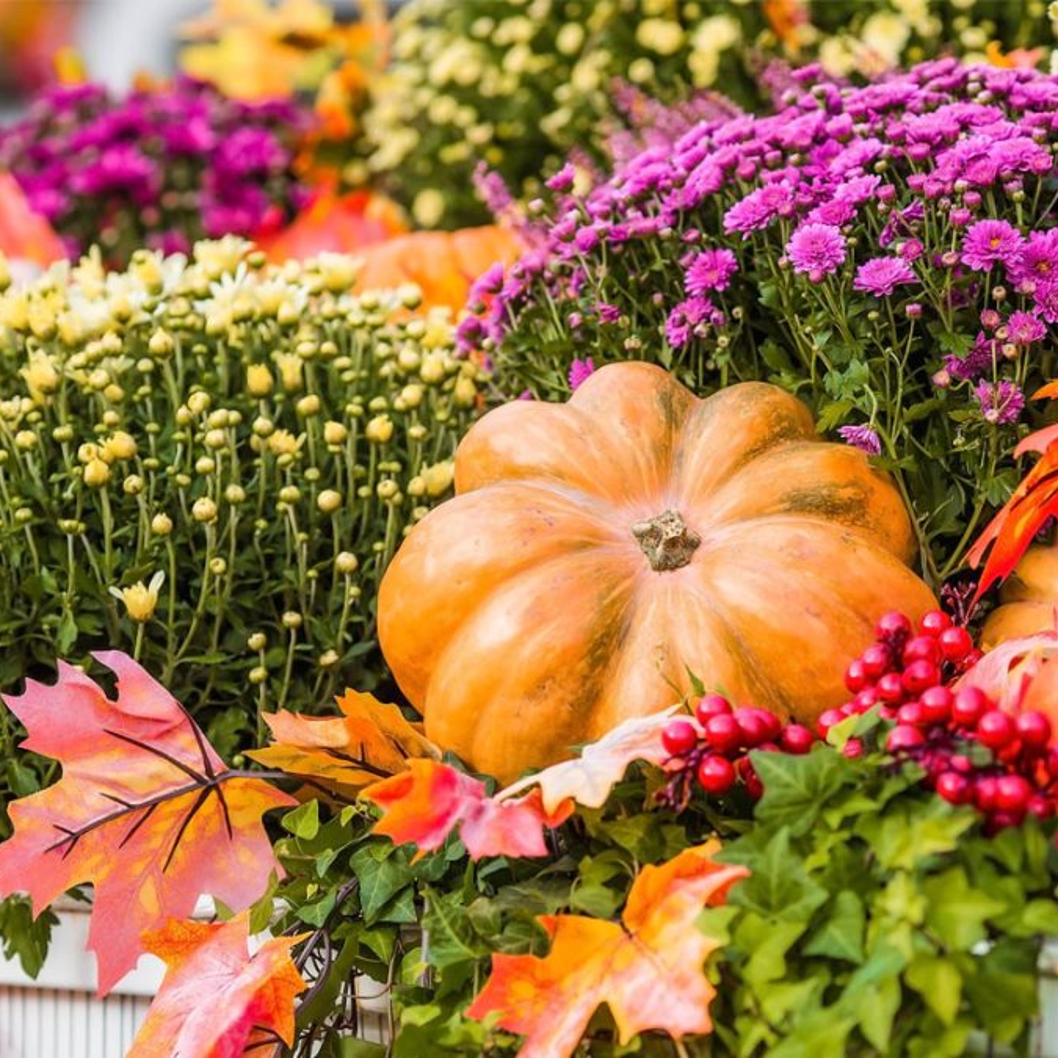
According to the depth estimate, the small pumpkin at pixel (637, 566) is 111.1 cm from the camera.
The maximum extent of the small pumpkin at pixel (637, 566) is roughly 23.7 cm.
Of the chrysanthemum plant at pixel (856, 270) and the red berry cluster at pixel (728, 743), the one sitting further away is the chrysanthemum plant.
